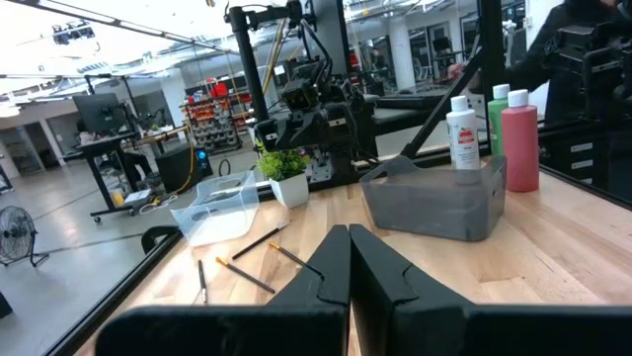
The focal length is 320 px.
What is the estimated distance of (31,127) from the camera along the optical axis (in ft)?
16.020

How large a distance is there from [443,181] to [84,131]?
14.496 feet

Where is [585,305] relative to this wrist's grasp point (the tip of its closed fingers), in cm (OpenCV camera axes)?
(23.6, 9.5, 18.3)

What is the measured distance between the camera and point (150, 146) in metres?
4.464

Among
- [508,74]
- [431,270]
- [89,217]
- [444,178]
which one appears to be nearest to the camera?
[431,270]

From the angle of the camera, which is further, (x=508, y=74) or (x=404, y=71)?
(x=404, y=71)

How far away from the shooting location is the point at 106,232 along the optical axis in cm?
339.2

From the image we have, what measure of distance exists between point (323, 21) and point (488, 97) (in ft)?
1.784

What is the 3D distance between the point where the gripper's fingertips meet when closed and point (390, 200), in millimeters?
403

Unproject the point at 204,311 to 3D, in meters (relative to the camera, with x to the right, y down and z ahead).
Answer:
(-0.013, 0.014, 0.035)

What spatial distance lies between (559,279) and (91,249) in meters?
3.709

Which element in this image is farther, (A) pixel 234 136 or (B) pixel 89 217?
(A) pixel 234 136

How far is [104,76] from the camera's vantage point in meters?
4.694

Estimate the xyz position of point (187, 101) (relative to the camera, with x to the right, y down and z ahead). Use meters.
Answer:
(-1.980, -1.200, 4.789)

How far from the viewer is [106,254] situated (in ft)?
9.471

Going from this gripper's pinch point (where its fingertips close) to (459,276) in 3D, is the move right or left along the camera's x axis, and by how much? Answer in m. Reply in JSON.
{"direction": "right", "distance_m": 0.155}

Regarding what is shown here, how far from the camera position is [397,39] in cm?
469.6

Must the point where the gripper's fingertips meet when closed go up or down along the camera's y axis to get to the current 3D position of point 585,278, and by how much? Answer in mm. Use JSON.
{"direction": "down", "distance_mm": 80}

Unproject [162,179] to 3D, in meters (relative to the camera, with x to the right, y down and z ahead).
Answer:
(-1.963, -0.022, 3.999)

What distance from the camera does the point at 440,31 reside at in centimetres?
466.9

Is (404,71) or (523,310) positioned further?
(404,71)

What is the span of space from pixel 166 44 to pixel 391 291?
554.1cm

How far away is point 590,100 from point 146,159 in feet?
15.202

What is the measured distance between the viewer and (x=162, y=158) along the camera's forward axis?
3923 millimetres

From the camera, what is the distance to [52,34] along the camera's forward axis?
4197 mm

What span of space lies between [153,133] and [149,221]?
149.1cm

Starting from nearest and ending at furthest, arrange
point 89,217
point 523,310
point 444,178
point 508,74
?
point 523,310, point 444,178, point 508,74, point 89,217
